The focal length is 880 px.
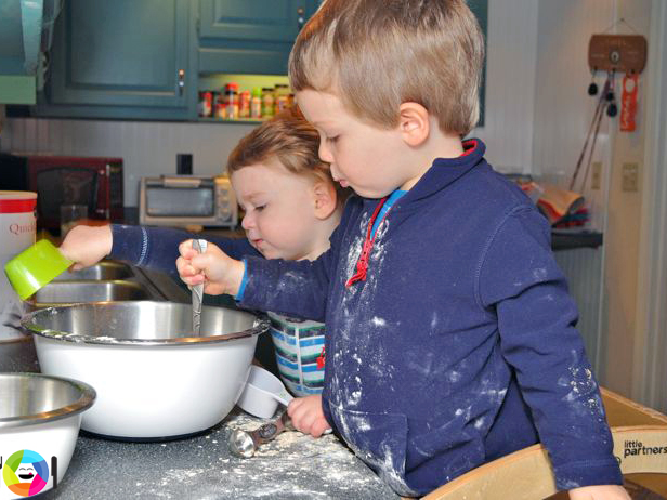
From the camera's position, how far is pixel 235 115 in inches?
163

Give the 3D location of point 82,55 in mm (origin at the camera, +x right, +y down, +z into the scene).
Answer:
(-1071, -830, 3761)

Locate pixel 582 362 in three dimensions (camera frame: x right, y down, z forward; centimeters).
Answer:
(25, 11, 88)

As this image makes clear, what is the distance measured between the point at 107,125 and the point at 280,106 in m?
0.81

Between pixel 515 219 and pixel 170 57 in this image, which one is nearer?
pixel 515 219

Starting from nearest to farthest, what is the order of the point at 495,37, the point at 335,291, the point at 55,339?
the point at 55,339
the point at 335,291
the point at 495,37

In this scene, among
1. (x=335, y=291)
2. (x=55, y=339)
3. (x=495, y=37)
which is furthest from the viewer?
(x=495, y=37)

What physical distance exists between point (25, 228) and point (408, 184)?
60 cm

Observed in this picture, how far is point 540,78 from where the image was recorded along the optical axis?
4.52m

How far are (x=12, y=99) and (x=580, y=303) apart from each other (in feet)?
9.21

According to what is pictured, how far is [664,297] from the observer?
349 centimetres

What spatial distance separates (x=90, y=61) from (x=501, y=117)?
2093mm

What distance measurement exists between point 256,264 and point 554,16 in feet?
11.7

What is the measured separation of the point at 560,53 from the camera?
4280 millimetres

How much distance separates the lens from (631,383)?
3.60m

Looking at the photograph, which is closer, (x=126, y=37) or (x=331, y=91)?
(x=331, y=91)

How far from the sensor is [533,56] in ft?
15.1

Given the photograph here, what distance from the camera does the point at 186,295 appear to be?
58.2 inches

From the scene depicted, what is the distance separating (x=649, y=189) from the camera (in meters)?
3.46

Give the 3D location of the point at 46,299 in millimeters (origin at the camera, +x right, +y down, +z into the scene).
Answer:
(-578, 99, 1769)

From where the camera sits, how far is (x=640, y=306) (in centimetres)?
354

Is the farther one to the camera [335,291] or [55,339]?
[335,291]

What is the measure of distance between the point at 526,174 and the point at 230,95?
5.19 feet
